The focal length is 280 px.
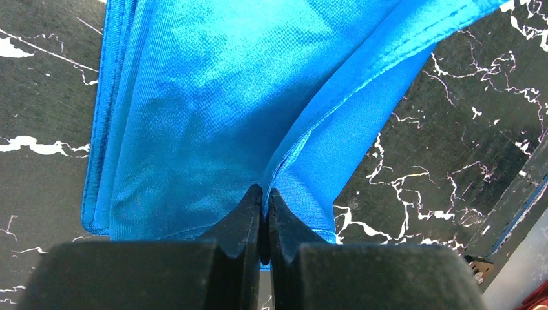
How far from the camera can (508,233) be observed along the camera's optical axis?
35.2cm

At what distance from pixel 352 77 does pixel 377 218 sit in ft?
0.443

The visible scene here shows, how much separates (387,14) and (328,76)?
47 millimetres

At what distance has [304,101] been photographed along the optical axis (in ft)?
0.515

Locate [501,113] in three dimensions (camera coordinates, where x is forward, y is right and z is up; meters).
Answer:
(0.245, 0.207, 0.039)

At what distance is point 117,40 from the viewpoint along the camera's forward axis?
0.116m

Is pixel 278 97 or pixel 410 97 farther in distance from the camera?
pixel 410 97

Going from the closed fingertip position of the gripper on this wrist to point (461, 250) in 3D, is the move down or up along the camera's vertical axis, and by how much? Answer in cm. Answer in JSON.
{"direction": "down", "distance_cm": 9.0}

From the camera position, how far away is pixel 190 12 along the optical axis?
121 mm

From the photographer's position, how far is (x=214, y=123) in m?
0.143

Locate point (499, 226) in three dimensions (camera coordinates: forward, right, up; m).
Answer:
(0.335, 0.281, -0.084)

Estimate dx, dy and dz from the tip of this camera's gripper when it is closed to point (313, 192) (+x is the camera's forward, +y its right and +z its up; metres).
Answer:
(0.023, 0.030, -0.004)

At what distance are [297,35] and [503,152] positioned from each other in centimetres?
25.9

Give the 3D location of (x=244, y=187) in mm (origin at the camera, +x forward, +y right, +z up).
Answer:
(160, -14, -17)

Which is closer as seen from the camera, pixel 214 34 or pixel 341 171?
pixel 214 34

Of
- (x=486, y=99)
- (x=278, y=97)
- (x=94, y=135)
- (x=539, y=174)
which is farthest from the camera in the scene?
(x=539, y=174)

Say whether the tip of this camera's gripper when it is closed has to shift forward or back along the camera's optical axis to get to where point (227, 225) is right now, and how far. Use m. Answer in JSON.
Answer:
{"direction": "back", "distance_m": 0.058}

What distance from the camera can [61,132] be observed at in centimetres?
12.2

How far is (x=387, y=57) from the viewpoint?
0.483 ft

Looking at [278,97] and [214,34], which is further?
[278,97]

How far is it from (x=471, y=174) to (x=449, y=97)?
101 mm

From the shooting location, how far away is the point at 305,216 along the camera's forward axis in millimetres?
161

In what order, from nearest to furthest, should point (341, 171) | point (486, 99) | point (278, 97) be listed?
1. point (278, 97)
2. point (341, 171)
3. point (486, 99)

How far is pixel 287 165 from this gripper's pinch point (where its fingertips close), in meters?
0.020

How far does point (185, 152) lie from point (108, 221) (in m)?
0.053

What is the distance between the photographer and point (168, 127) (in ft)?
0.443

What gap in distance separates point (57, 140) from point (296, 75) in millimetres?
118
